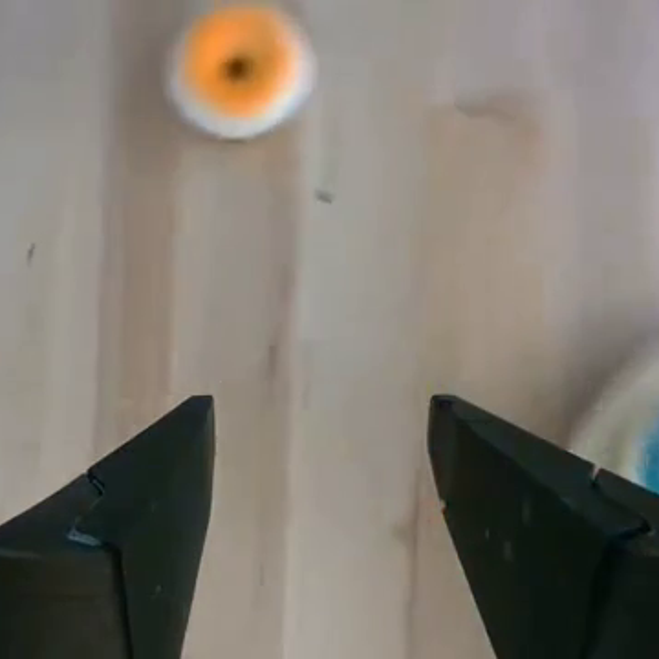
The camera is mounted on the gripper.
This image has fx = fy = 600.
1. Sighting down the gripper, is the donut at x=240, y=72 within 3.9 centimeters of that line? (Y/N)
N.
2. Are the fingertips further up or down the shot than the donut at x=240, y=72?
Down.
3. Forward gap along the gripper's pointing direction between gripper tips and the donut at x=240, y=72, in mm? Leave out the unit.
135
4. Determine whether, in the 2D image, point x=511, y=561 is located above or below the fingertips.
Below.
